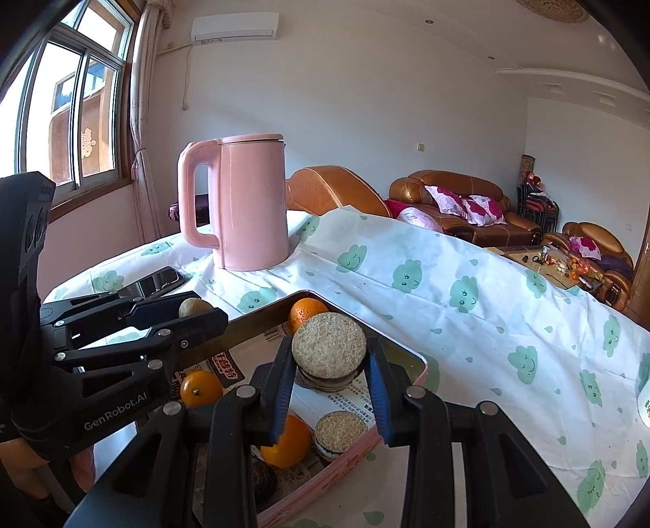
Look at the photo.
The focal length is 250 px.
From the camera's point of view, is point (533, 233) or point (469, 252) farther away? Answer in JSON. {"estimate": "point (533, 233)"}
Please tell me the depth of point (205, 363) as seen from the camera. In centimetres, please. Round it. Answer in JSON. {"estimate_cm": 20}
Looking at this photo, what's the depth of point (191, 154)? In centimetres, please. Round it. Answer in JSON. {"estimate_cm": 27}
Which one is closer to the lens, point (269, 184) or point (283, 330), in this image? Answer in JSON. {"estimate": "point (283, 330)"}
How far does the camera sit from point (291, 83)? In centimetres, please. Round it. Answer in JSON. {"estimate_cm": 176}
